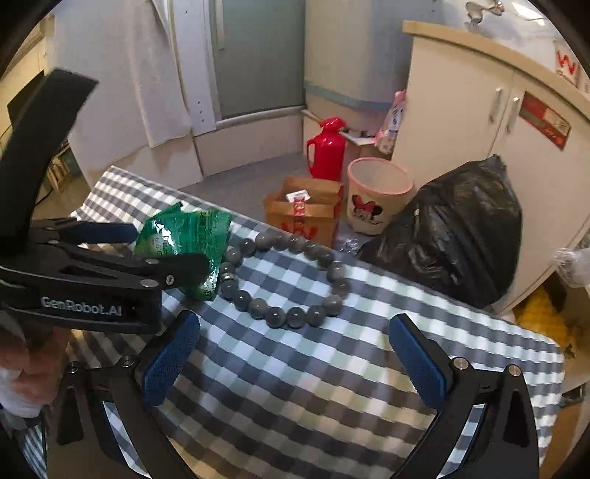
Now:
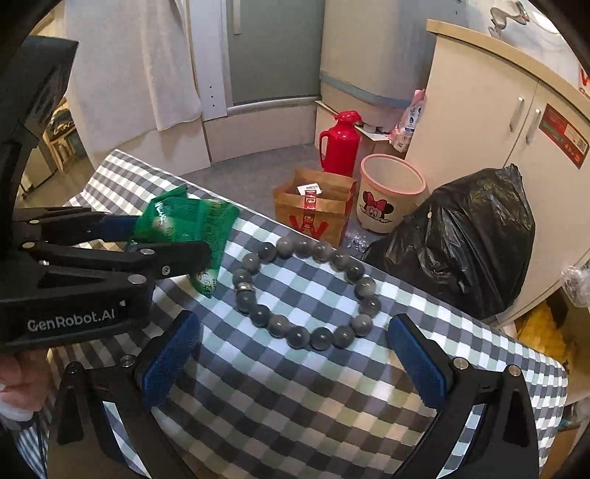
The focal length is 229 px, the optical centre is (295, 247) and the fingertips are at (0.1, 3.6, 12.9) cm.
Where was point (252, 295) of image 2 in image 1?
[235, 284]
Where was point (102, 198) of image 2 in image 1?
[101, 210]
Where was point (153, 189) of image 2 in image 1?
[149, 199]
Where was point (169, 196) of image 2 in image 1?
[164, 214]
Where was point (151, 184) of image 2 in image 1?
[146, 195]
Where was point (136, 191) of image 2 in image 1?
[133, 202]
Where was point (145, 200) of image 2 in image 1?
[142, 210]
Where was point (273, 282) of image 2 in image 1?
[254, 273]
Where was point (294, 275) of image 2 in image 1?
[272, 265]
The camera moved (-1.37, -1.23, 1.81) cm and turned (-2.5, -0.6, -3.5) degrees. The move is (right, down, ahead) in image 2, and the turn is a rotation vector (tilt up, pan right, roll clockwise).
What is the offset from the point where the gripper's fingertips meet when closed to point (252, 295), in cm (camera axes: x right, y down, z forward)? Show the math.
In image 1: (235, 284)
Lens distortion: small
Without the rotation = (235, 284) rotated by (2.5, 0.6, 3.5) degrees = (236, 270)
Shift in y = 270 - 295 = -25 px
Pixels from centre = 270 - 247 = 23 px
Depth = (focal length × move down - pixels from centre × move ahead) / shift = (229 × (-1.23) - 23 × 1.81) / (-25) = (-281.67 - 41.63) / (-25) = -323.3 / (-25) = 12.9 cm
Right of the camera = (x - centre x) × depth / focal length = (252 - 295) × 12.9 / 229 = -2.4 cm
Down from the camera = (y - centre y) × depth / focal length = (295 - 247) × 12.9 / 229 = 2.7 cm
From the fingertips = (right, down, depth) - fingertips = (-2.4, 2.7, 12.9) - (0.1, 3.6, 12.9) = (-2.5, -0.9, 0.0) cm
Is that point where the fingertips would close? maybe
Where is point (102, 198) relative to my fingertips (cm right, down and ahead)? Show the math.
In image 1: (101, 210)
Lens distortion: large, but it mostly cancels out here
Without the rotation = (101, 210) rotated by (2.5, 0.6, 3.5) degrees = (106, 188)
Shift in y = 188 - 198 = -10 px
Pixels from centre = 188 - 247 = -59 px
Depth = (focal length × move down - pixels from centre × move ahead) / shift = (229 × (-1.23) - (-59) × 1.81) / (-10) = (-281.67 - (-106.79)) / (-10) = -174.88 / (-10) = 17.5 cm
Right of the camera ≈ -20.7 cm
Down from the camera ≈ -5.3 cm
From the fingertips = (right, down, depth) - fingertips = (-20.7, -5.3, 17.5) - (0.1, 3.6, 12.9) = (-20.8, -8.9, 4.6) cm
Is that point where the fingertips would close? no
